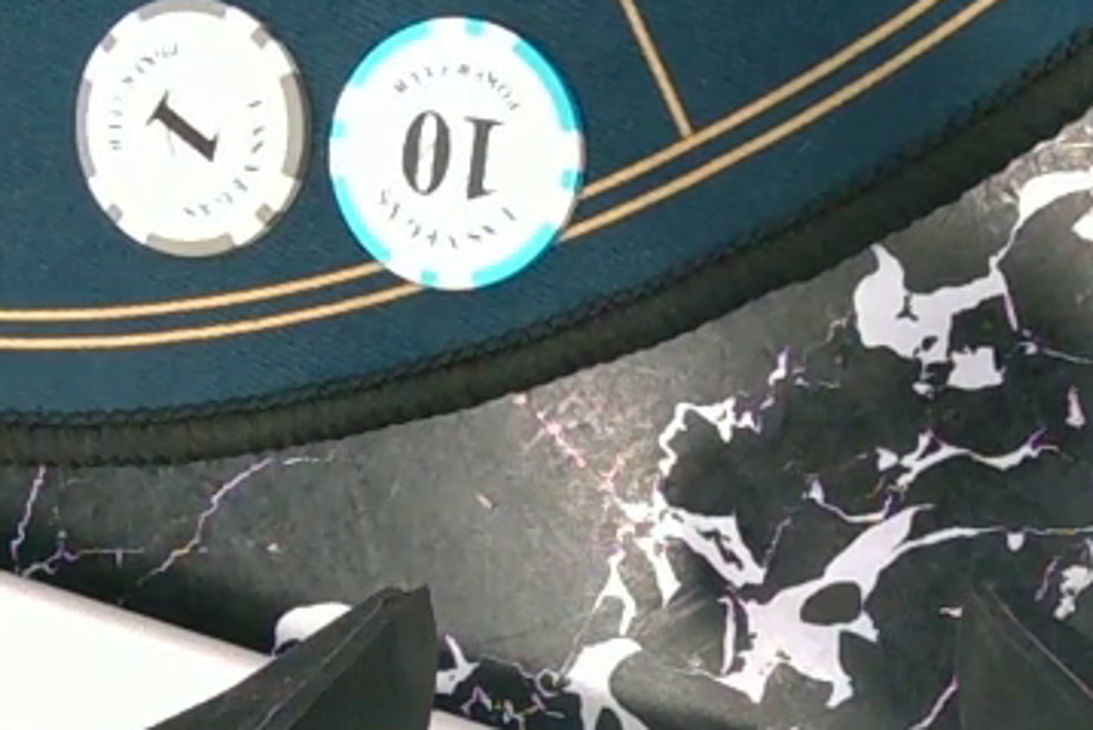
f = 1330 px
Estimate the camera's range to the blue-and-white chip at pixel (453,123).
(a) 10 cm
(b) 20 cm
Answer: (b)
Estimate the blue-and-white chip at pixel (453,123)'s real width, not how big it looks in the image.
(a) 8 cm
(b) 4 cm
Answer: (b)
